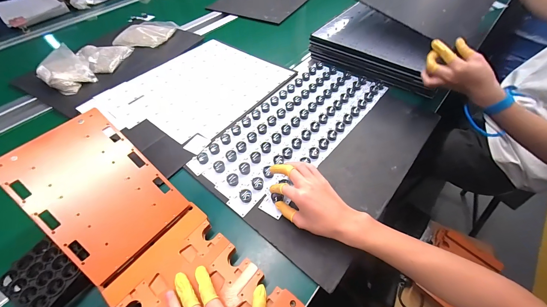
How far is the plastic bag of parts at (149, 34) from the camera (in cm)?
85.1
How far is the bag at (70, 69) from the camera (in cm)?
70.2
